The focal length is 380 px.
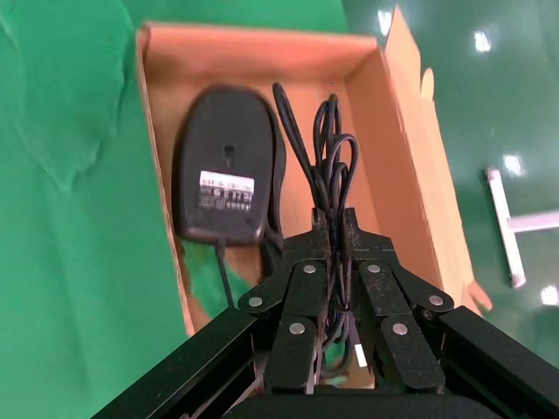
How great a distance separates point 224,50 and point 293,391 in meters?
0.257

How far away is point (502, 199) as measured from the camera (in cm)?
45.1

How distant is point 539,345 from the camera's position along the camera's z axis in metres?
0.428

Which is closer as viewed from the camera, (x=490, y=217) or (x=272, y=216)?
(x=272, y=216)

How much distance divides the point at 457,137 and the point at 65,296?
0.420 m

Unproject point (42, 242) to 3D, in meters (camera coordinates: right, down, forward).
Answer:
(-0.145, 0.020, 0.244)

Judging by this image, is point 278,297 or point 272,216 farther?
point 272,216

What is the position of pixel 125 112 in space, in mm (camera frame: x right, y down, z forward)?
(-109, -69, 279)

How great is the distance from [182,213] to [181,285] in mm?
47

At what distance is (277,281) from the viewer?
11.1 cm

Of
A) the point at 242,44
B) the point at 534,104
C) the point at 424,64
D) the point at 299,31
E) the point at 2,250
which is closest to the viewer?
the point at 2,250

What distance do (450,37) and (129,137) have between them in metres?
0.408

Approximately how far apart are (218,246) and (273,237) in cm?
4.6

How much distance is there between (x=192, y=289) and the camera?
0.904ft

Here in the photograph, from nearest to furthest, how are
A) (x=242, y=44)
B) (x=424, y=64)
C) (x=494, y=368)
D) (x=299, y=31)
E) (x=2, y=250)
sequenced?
(x=494, y=368) → (x=2, y=250) → (x=242, y=44) → (x=299, y=31) → (x=424, y=64)

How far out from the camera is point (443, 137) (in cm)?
42.9

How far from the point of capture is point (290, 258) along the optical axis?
12.1cm

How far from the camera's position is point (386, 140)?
0.322 m

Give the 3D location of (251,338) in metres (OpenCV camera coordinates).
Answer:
(-0.007, 0.032, 0.094)

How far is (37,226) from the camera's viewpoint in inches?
9.64

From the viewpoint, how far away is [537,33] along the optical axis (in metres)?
0.567

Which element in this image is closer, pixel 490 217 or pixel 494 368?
pixel 494 368

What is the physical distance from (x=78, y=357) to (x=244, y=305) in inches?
7.51
